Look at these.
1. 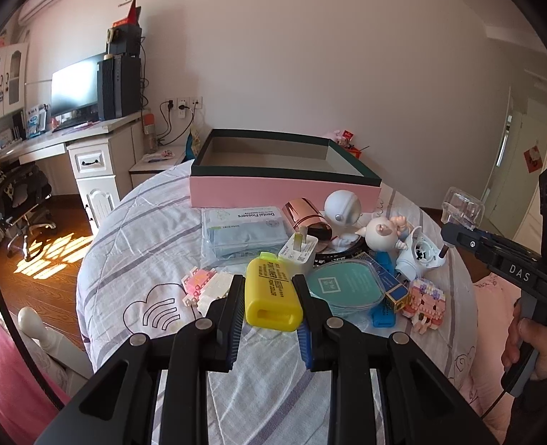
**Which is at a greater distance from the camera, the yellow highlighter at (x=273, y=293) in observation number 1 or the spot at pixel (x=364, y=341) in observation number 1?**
The yellow highlighter at (x=273, y=293) in observation number 1.

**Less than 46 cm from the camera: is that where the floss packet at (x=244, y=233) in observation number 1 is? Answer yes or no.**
Yes.

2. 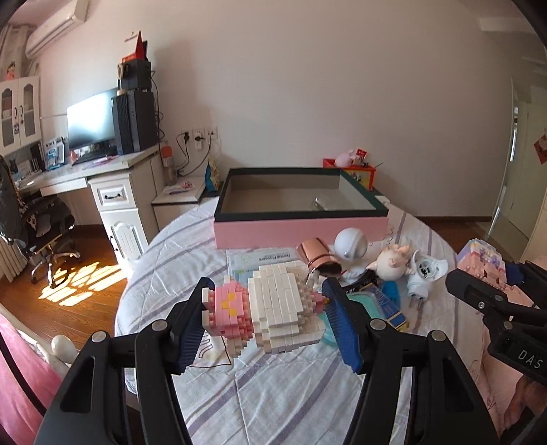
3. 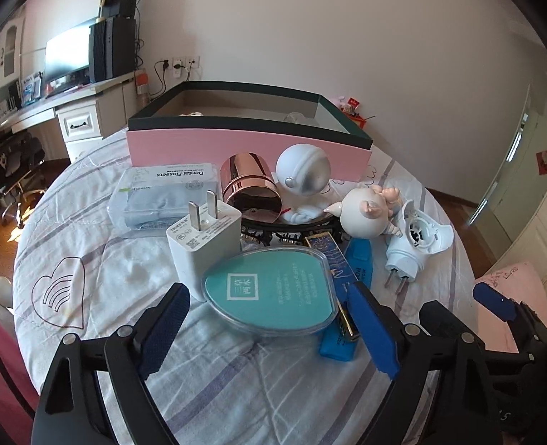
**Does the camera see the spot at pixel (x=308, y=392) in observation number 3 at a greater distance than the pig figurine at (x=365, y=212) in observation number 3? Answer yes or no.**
No.

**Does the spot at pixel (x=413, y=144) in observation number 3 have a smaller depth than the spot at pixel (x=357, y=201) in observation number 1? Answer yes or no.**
No.

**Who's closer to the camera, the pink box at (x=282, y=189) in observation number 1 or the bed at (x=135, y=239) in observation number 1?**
The bed.

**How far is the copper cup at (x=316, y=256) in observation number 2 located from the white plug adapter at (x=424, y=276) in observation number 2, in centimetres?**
Approximately 14.9 cm.

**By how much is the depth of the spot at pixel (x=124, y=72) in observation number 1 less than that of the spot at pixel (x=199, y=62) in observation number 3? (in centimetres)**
26.2 cm.

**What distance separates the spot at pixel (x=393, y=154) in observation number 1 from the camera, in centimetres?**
Approximately 163.0 cm.

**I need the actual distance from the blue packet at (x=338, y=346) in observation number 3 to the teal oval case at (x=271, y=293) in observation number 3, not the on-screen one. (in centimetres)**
Approximately 5.2 cm.

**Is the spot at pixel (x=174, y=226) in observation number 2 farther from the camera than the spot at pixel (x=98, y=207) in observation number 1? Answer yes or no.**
No.

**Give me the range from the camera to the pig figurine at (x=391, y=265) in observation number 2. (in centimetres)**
Approximately 23.0 cm.

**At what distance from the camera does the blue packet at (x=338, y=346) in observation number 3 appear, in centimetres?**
Approximately 10.9 cm.

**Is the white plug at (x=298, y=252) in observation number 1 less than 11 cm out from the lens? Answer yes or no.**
No.

